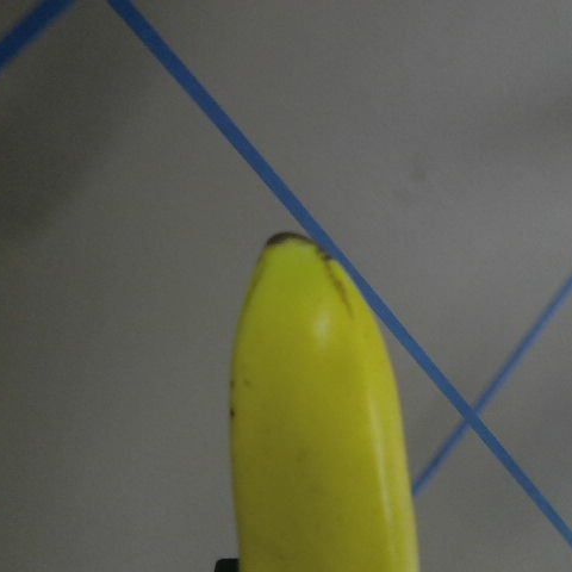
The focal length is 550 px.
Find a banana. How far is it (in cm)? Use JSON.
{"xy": [321, 483], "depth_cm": 14.4}
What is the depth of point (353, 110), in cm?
37.9
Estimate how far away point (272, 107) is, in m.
0.354
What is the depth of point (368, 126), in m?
0.386
